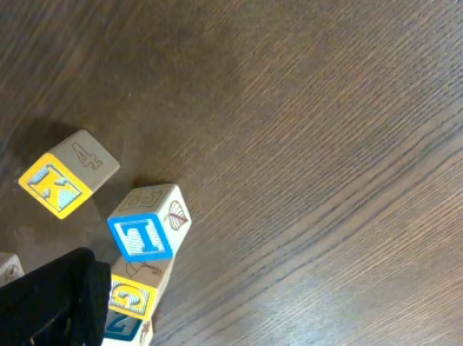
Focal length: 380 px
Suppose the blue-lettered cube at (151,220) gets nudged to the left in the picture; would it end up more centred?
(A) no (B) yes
(A) no
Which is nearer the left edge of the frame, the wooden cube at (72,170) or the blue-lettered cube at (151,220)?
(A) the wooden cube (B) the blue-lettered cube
(A) the wooden cube
